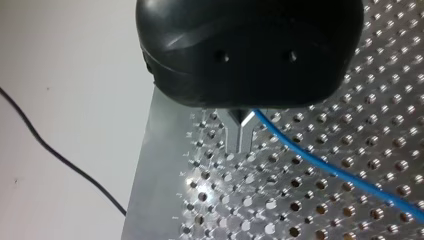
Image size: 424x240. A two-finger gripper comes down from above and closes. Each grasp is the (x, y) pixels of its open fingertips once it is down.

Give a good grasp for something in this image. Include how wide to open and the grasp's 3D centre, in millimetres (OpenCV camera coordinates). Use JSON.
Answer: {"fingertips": [[316, 181], [335, 153]], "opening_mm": 29, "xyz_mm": [92, 32, 255]}

